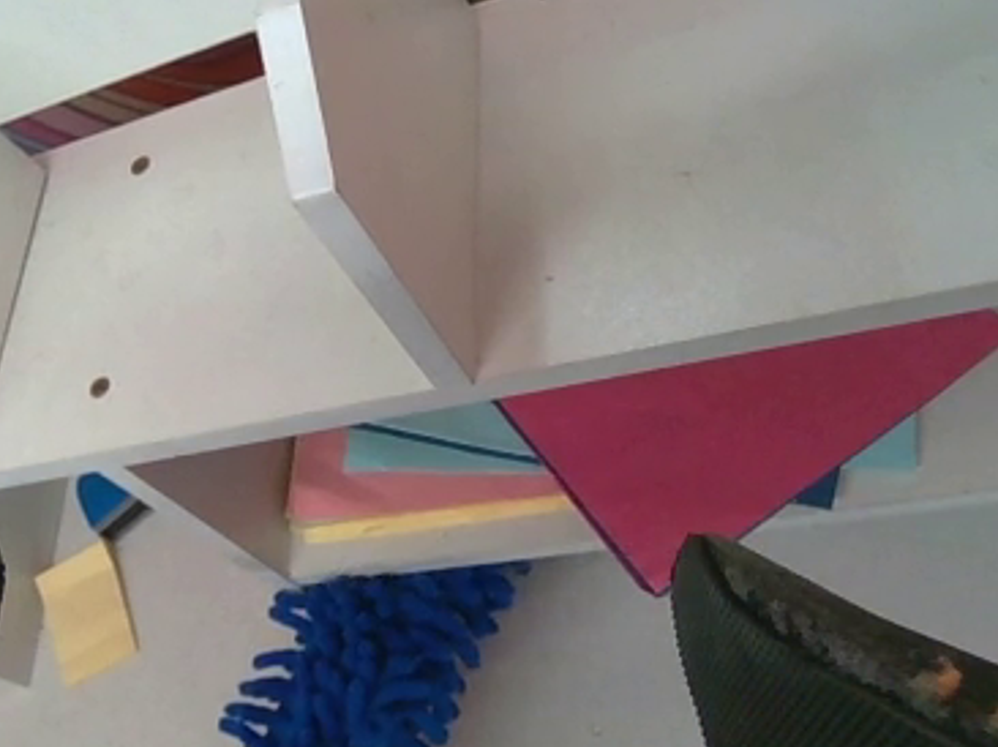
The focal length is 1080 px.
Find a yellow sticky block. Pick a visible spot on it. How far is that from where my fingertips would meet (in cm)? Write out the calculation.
Where the fingertips would meet: at (335, 549), depth ~ 14.9 cm
Yellow sticky block: at (91, 628), depth ~ 63.9 cm
Forward = object depth - fingertip depth = 63.9 - 14.9 = 49.0 cm
Right of the fingertips ~ -15.0 cm
Down from the fingertips ~ 10.4 cm
Straight-line distance = sqrt(forward**2 + right**2 + down**2) = sqrt(49.0**2 + (-15.0)**2 + 10.4**2) = 52.3 cm
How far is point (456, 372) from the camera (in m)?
0.29
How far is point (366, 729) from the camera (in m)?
0.42
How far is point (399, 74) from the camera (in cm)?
27.3
